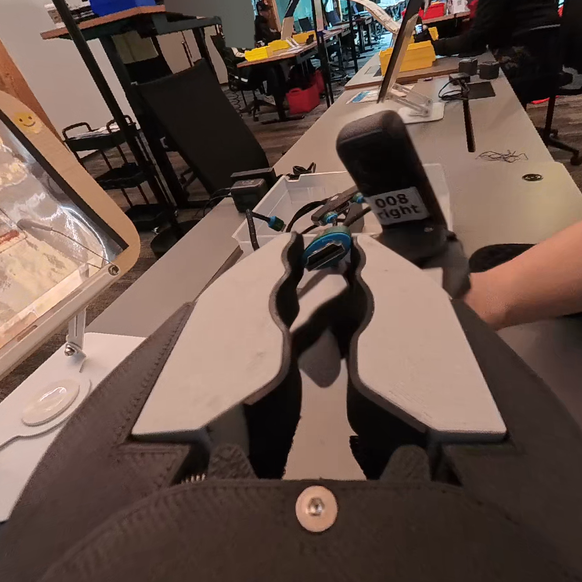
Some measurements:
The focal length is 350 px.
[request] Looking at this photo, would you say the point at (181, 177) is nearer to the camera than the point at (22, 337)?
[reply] no
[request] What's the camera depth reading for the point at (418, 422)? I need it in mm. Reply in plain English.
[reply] 65 mm or so.
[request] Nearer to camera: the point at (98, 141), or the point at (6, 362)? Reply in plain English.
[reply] The point at (6, 362) is closest.
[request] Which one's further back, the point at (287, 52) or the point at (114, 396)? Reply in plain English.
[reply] the point at (287, 52)
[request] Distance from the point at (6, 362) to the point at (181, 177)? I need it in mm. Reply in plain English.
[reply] Just about 3092 mm.
